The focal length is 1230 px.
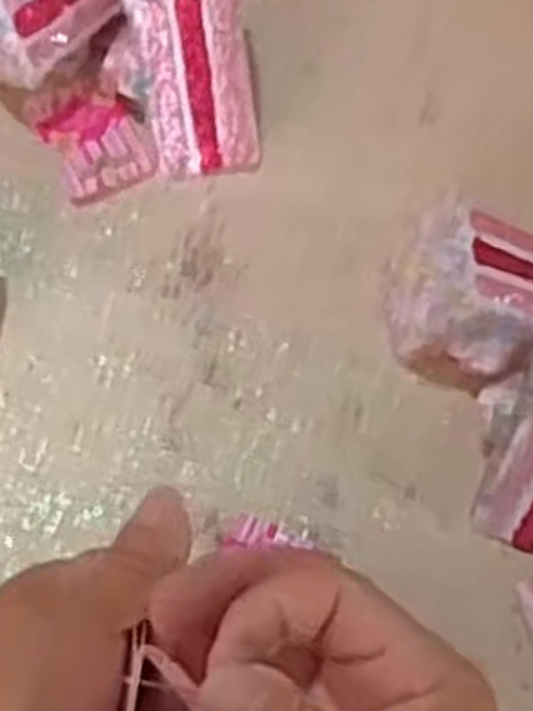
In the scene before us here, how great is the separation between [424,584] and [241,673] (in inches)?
11.03

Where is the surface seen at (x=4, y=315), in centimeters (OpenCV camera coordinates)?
(-12.5, -1.9, 58.5)

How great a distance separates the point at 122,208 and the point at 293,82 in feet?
0.38

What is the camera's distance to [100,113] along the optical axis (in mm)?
619

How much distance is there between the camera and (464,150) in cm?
63.5

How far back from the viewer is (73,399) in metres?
0.58

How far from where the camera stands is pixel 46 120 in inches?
24.32

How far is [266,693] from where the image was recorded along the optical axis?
28.7cm

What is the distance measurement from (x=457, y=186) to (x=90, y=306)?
19.4cm

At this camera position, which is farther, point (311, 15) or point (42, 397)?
point (311, 15)

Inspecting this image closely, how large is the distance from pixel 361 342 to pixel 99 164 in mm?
156

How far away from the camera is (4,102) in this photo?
0.61 meters

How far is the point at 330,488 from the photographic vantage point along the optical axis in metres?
0.56

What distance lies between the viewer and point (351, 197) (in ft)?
2.03

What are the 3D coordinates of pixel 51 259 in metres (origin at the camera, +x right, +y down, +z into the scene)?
(-0.104, -0.046, 0.596)

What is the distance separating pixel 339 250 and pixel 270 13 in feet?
0.46

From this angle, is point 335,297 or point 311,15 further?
point 311,15

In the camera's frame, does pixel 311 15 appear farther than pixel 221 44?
Yes

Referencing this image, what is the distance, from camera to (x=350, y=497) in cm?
56.1

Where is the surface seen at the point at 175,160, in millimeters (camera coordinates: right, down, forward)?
(-45, -95, 610)

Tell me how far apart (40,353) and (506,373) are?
216mm
